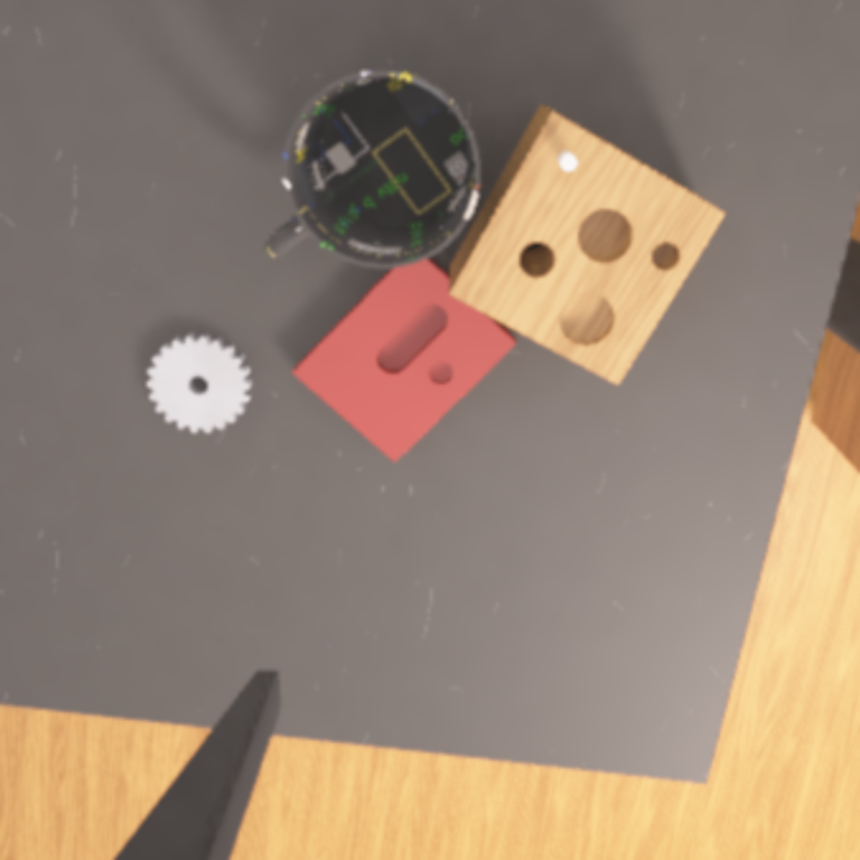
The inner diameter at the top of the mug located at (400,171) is 8.2 cm.
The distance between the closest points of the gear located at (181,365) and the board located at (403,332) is 2.5 cm.
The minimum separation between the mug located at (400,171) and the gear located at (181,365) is 7.7 cm.
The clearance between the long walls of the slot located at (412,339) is 1.7 cm.
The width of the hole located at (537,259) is 1.8 cm.
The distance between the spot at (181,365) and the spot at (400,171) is 16.0 cm.
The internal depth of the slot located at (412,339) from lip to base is 0.7 cm.
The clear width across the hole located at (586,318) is 2.7 cm.
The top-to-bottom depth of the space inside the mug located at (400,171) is 8.3 cm.
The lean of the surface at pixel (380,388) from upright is 89°.
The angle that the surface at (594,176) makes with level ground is 0°.
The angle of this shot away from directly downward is 21°.
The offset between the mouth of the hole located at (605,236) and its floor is 1.7 cm.
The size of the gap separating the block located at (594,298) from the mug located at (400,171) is 1.1 cm.
